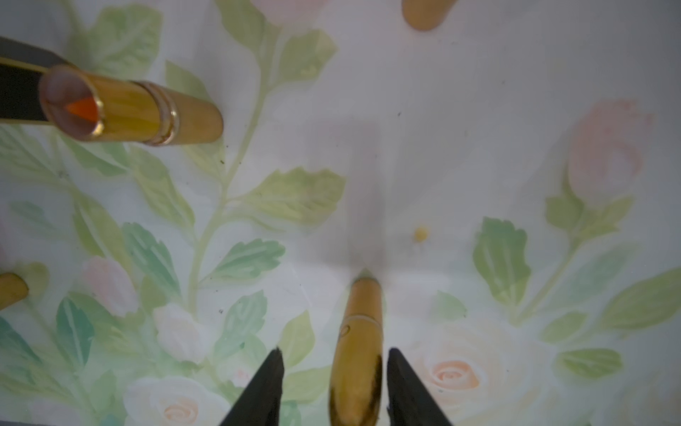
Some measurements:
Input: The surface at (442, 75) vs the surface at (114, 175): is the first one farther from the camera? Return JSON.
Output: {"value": false}
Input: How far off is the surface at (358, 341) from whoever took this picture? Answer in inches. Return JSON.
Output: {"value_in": 3.5}
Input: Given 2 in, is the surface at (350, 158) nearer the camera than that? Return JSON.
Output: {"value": false}
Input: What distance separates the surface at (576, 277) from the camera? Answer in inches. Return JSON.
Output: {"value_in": 5.1}
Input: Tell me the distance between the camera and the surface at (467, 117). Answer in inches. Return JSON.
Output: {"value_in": 4.2}
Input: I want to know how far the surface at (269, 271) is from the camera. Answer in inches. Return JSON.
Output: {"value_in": 5.4}
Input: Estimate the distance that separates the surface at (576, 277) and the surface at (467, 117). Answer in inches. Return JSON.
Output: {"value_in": 4.1}
